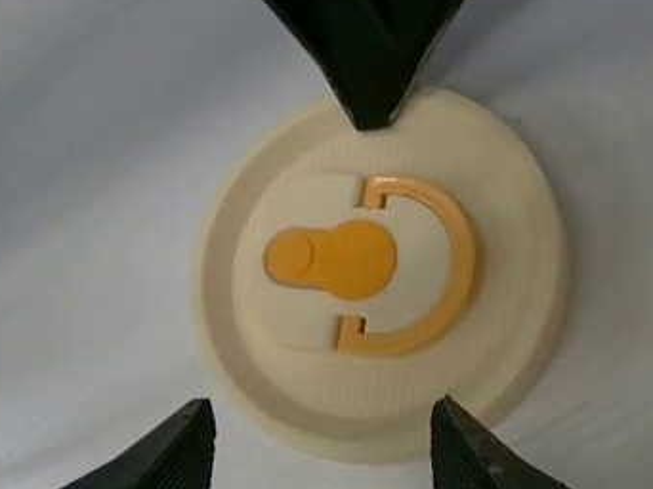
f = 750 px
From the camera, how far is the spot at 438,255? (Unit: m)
0.212 m

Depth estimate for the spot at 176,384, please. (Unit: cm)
25.0 cm

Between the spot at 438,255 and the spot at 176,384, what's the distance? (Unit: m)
0.101 m

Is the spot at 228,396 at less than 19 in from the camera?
Yes

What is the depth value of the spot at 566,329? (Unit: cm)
20.8 cm

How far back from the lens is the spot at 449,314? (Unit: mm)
204 mm

